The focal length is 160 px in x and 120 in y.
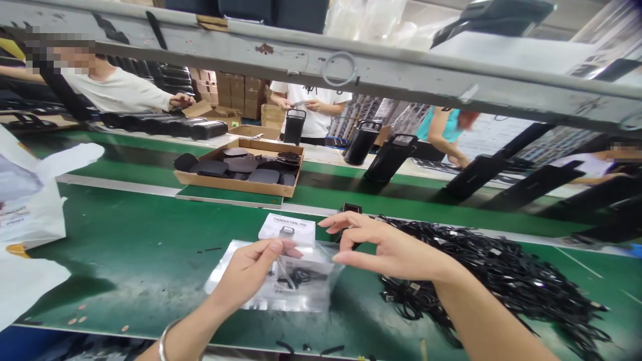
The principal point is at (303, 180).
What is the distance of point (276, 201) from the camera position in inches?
18.10

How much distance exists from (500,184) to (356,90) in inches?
46.90

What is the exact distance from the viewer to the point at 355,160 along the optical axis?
849 millimetres

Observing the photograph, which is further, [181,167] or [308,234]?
[181,167]

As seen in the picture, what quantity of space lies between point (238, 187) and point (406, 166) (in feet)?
3.27

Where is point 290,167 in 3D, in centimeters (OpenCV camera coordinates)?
(-4.5, -6.3, 56.5)

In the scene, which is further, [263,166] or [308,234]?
[263,166]

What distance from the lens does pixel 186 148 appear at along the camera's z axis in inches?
31.33

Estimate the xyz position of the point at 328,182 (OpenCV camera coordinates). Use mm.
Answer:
(161, 21, 976)

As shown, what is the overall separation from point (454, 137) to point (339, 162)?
0.87 meters

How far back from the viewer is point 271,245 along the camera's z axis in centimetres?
19.8

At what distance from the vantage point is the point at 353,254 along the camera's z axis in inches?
6.62

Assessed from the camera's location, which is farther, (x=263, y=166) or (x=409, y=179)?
(x=409, y=179)

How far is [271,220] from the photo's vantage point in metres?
0.39

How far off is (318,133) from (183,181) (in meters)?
0.83

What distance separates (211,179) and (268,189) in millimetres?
162

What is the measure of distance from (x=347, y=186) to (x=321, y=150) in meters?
0.35

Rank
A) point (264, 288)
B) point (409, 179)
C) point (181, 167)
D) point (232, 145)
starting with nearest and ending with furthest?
point (264, 288) → point (181, 167) → point (232, 145) → point (409, 179)

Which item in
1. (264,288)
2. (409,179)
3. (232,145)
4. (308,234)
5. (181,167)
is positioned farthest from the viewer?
(409,179)

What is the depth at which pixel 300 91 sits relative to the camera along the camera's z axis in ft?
2.92

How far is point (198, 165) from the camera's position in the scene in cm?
49.3

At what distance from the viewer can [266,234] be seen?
1.155 feet

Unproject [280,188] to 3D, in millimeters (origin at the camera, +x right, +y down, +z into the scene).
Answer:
(-63, 30, 446)
